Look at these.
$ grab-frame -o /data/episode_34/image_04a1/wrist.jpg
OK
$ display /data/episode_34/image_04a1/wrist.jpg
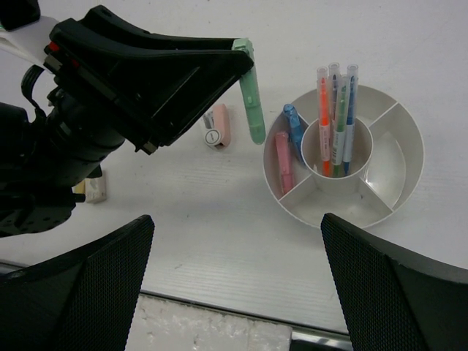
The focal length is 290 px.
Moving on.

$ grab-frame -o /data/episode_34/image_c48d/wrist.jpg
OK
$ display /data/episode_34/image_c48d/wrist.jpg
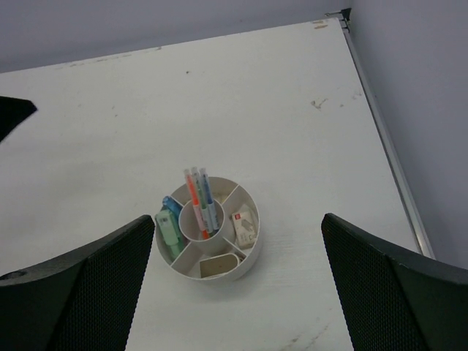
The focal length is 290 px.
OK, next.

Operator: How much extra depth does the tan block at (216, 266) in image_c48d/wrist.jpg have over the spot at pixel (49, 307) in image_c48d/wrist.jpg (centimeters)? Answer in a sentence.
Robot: The distance from the camera to the tan block at (216, 266) in image_c48d/wrist.jpg exceeds that to the spot at pixel (49, 307) in image_c48d/wrist.jpg by 33.4 cm.
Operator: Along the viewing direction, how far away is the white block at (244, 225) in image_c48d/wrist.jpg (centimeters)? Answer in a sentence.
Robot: The camera is separated from the white block at (244, 225) in image_c48d/wrist.jpg by 44.3 cm.
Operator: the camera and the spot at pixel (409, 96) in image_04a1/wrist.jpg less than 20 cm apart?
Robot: no
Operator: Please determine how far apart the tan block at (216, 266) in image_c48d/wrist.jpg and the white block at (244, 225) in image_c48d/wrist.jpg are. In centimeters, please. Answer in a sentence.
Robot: The segment joining the tan block at (216, 266) in image_c48d/wrist.jpg and the white block at (244, 225) in image_c48d/wrist.jpg has a length of 7.7 cm.
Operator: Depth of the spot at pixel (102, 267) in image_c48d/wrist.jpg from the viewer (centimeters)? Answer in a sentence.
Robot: From where the picture was taken, the spot at pixel (102, 267) in image_c48d/wrist.jpg is about 9.5 cm away.
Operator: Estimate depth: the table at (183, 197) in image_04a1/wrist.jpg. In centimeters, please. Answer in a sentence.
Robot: The table at (183, 197) in image_04a1/wrist.jpg has a depth from the camera of 43.2 cm.
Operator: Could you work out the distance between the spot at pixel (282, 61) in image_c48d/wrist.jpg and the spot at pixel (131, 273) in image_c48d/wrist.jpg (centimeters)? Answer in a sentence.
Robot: Measured in 3D, the distance from the spot at pixel (282, 61) in image_c48d/wrist.jpg to the spot at pixel (131, 273) in image_c48d/wrist.jpg is 62.2 cm.
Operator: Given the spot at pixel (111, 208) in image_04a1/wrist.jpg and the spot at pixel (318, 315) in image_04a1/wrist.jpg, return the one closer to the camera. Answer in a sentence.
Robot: Comparing how far the spot at pixel (111, 208) in image_04a1/wrist.jpg and the spot at pixel (318, 315) in image_04a1/wrist.jpg are from the camera, the nearer is the spot at pixel (318, 315) in image_04a1/wrist.jpg.
